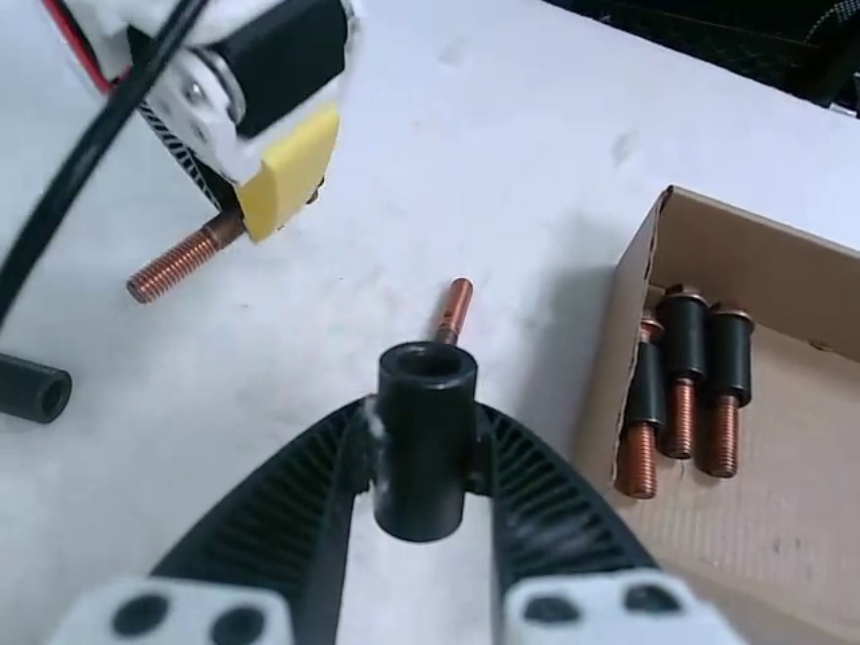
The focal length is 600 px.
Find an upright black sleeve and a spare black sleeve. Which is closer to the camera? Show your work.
Upright black sleeve: at (425, 405), depth ≈ 11.0 cm
Spare black sleeve: at (34, 389), depth ≈ 19.0 cm
Compare the depths: 11.0 < 19.0
Closer to the camera: upright black sleeve
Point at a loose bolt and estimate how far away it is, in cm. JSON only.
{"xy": [456, 308], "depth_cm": 24.1}
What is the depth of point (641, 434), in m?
0.218
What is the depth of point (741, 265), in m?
0.249
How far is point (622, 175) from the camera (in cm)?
31.5
